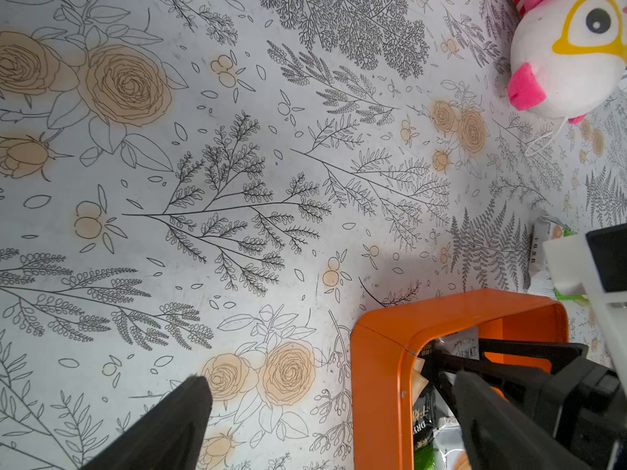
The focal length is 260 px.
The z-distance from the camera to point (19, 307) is 12.7 centimeters.
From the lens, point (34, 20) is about 13.1 centimeters away.
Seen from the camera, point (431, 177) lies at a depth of 23.2 centimeters.
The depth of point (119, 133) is 14.3 centimeters.
